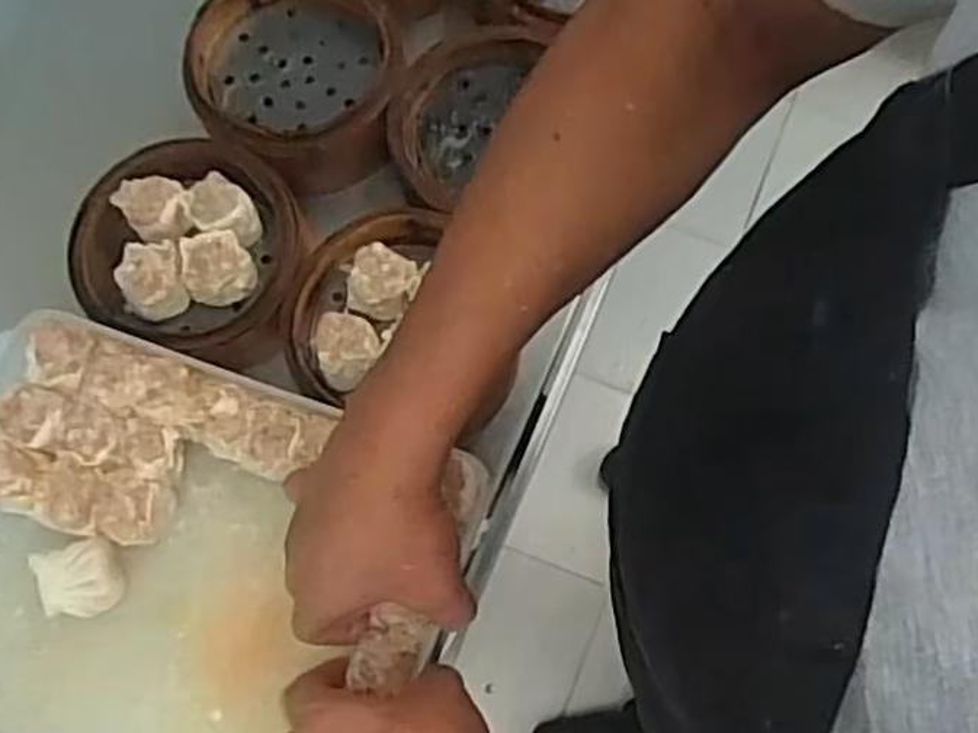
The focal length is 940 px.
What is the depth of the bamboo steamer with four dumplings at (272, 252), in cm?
61.3
